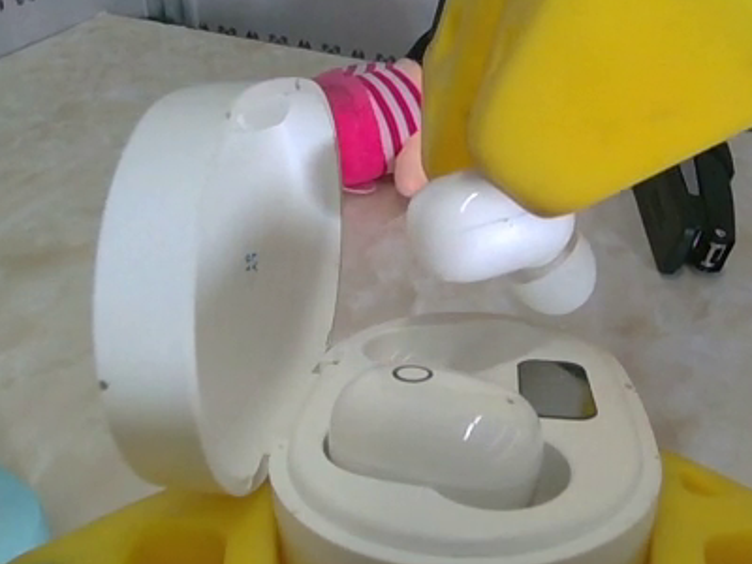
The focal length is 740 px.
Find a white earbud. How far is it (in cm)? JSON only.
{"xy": [446, 431], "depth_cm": 6.7}
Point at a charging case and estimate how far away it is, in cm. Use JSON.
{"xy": [220, 378], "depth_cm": 6.5}
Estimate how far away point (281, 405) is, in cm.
8.1
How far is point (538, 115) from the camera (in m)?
0.08
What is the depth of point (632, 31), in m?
0.07
